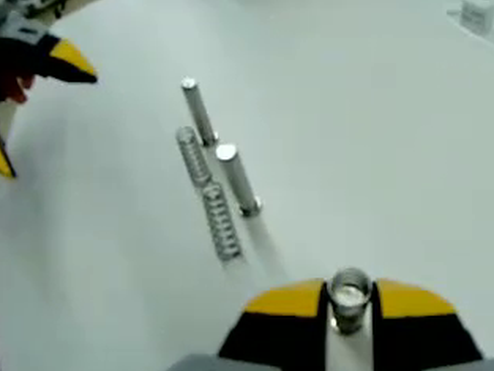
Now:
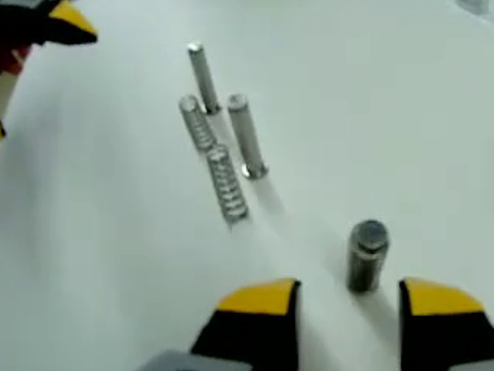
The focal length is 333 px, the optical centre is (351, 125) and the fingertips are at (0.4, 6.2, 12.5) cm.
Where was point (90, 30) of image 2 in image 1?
[89, 71]
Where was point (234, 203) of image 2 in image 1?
[228, 242]
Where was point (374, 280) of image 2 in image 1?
[358, 323]
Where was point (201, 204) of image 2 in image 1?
[196, 240]
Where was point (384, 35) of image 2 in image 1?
[385, 60]
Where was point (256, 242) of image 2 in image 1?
[249, 280]
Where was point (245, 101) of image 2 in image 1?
[235, 151]
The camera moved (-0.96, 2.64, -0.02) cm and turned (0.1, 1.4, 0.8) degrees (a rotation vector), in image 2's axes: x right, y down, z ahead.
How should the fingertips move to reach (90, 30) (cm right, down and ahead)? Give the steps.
Match in image 1: (89, 71)
Lens distortion: too large to triangulate
Depth ≈ 16.5 cm
Right of the camera ≈ -17.4 cm
Down from the camera ≈ -6.3 cm
From the fingertips = (right, down, depth) − fingertips = (-17.4, -6.3, 16.5) − (0.4, 6.2, 12.5) = (-17.8, -12.5, 4.0) cm
Between the fingers? no
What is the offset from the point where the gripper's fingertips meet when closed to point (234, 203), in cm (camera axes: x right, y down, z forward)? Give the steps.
Match in image 1: (228, 242)
Lens distortion: too large to triangulate
Depth ≈ 18.3 cm
Right of the camera ≈ -6.8 cm
Down from the camera ≈ 4.6 cm
From the fingertips = (right, down, depth) − fingertips = (-6.8, 4.6, 18.3) − (0.4, 6.2, 12.5) = (-7.2, -1.6, 5.8) cm
Between the fingers? no
